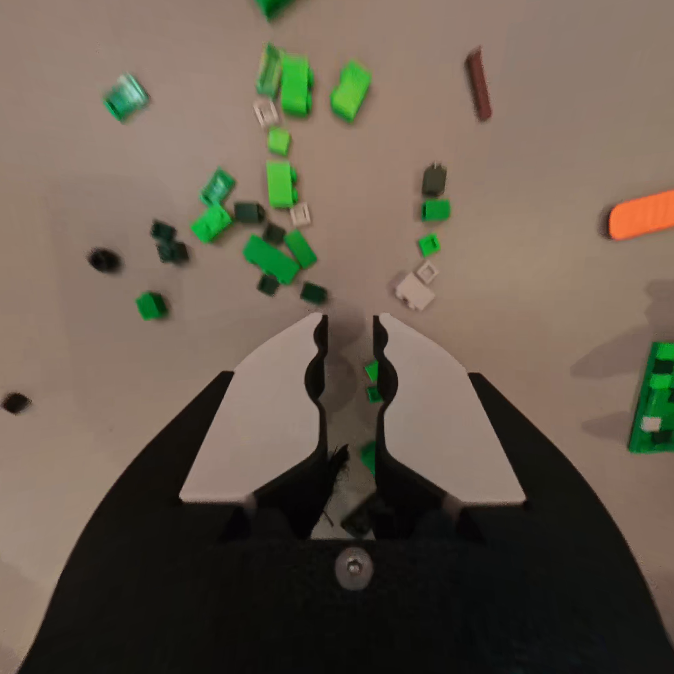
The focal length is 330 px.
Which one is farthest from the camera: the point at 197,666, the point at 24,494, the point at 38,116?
the point at 24,494

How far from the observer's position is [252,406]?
0.275 feet

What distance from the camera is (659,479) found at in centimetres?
18.4

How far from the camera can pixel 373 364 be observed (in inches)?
6.47

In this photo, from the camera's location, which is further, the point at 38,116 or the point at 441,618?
the point at 38,116

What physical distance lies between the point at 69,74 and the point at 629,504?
13.86 inches

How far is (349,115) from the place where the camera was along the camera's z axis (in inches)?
5.17

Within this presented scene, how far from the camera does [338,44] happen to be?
0.131 metres

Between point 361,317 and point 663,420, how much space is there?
0.172 meters

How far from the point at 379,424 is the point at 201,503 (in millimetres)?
41

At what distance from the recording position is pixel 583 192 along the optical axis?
145mm

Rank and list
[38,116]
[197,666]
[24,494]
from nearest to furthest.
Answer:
[197,666] < [38,116] < [24,494]

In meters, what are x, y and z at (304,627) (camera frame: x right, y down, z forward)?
(-0.004, 0.039, 0.043)

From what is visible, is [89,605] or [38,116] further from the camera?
[38,116]

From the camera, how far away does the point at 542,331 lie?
0.162 metres

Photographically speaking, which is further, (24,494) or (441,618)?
(24,494)

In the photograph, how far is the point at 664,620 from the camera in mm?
213

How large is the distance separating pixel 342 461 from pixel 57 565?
0.180 m

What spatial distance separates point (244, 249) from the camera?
0.474ft

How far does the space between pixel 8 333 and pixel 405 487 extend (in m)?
0.196

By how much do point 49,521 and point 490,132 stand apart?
30.1 centimetres

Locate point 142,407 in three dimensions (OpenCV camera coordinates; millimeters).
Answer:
(-99, 37, 173)

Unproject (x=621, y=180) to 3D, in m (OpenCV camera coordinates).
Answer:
(0.129, -0.071, 0.143)
